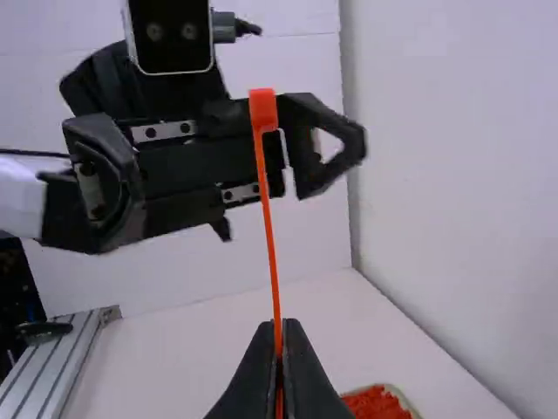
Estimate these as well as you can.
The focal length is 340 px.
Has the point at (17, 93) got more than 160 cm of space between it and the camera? no
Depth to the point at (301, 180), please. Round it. 22 cm
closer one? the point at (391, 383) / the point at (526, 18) the point at (526, 18)
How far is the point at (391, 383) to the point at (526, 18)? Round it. 55 cm
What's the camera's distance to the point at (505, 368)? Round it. 52 cm
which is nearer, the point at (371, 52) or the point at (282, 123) the point at (282, 123)
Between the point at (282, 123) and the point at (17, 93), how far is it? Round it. 69 cm
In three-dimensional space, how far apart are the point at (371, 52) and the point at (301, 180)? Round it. 63 cm
